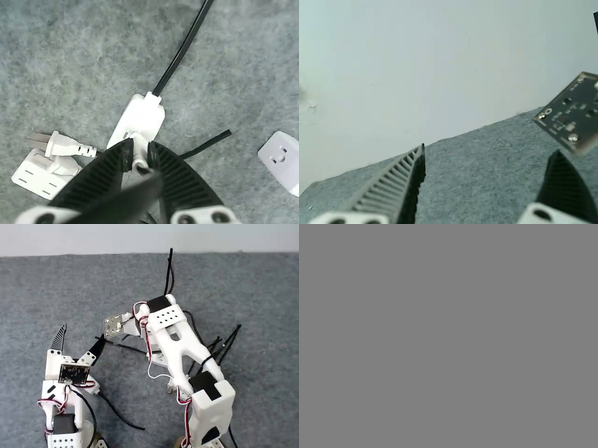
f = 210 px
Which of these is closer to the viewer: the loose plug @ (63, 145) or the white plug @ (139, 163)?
The white plug.
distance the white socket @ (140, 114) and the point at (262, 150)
4.5 inches.
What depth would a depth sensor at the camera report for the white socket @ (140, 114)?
6.0 inches.
